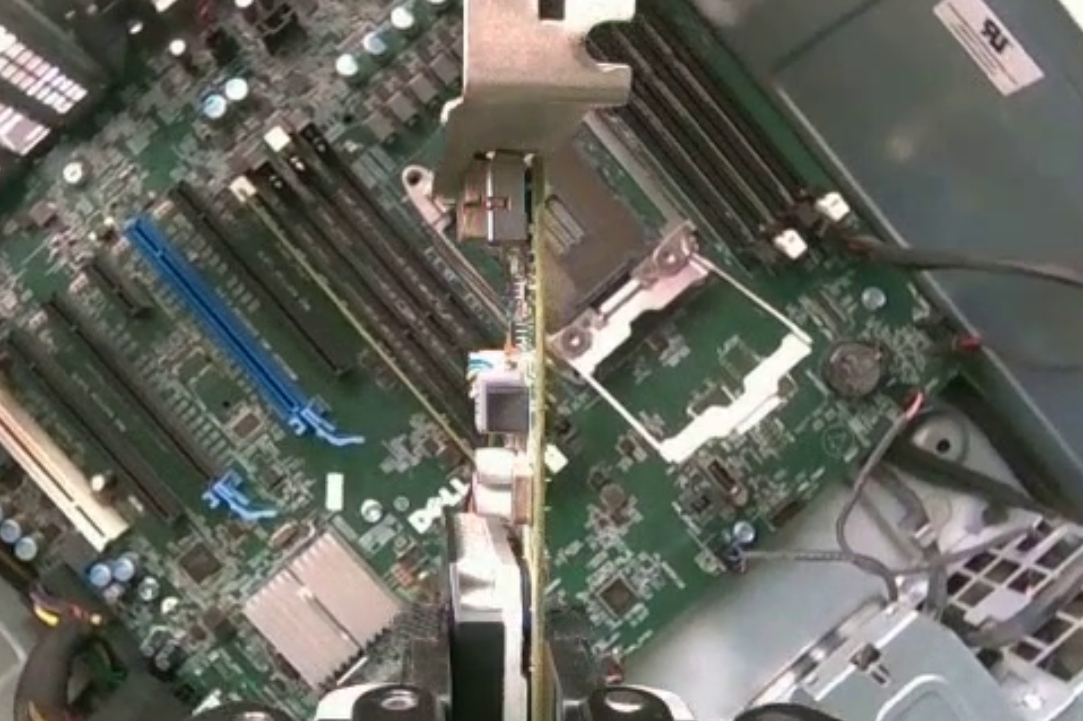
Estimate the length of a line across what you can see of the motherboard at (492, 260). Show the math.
Actual size ~ 30.8 cm
Edge pixels: (124, 620), (716, 42)
Size in the image = sqrt((716 - 124)**2 + (620 - 42)**2) = 827 px
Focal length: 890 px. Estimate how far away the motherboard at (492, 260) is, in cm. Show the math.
Depth = focal length * actual size / size in the image = 890 * 30.8 / 827 = 33.1 cm
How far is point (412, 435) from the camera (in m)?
0.332
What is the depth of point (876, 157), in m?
0.303
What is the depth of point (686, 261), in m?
0.325
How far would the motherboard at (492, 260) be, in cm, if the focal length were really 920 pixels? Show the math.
Depth = focal length * actual size / size in the image = 920 * 30.8 / 827 = 34.3 cm
